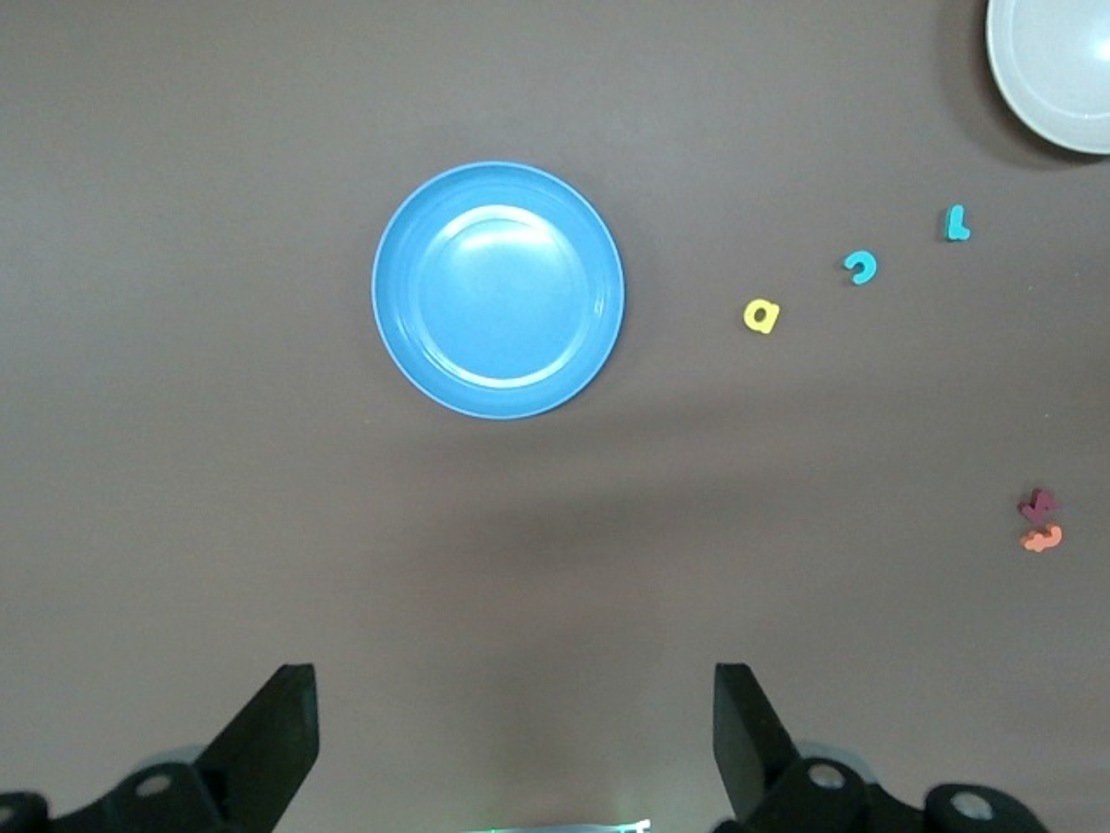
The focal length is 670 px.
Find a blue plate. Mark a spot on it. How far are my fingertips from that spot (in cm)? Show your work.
Where the fingertips would meet: pixel (518, 678), depth ~ 16.4 cm
Blue plate: pixel (498, 278), depth ~ 53.6 cm
Forward = object depth - fingertip depth = 53.6 - 16.4 = 37.2 cm
Right of the fingertips ~ -3.9 cm
Down from the fingertips ~ -17.8 cm
Total distance = sqrt(forward**2 + right**2 + down**2) = sqrt(37.2**2 + (-3.9)**2 + (-17.8)**2) = 41.4 cm
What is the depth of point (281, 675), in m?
0.143
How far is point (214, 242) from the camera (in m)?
0.543
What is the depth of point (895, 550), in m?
0.585
